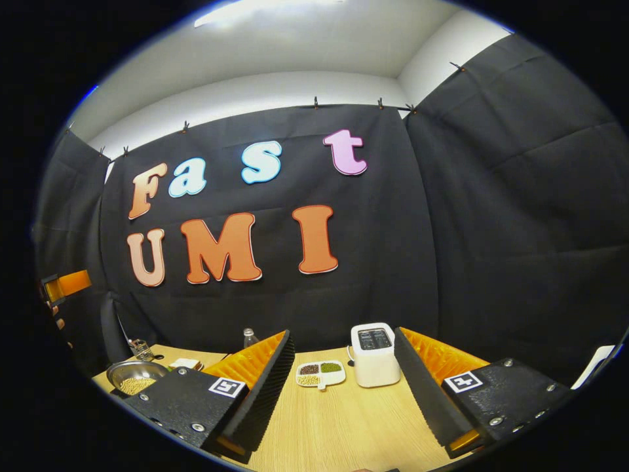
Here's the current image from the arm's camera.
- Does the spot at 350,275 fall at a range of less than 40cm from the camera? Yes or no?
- No.
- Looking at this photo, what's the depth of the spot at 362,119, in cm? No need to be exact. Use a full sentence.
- The estimated depth of the spot at 362,119 from the camera is 99cm.
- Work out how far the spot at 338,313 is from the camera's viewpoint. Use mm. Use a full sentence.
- Measured from the camera, the spot at 338,313 is 861mm away.
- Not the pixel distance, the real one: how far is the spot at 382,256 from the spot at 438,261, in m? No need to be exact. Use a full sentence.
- distance from the spot at 382,256 to the spot at 438,261 is roughly 0.29m
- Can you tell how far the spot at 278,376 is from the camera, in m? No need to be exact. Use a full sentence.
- In this image, the depth of the spot at 278,376 is roughly 0.10m.
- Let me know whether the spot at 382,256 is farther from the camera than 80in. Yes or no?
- No.
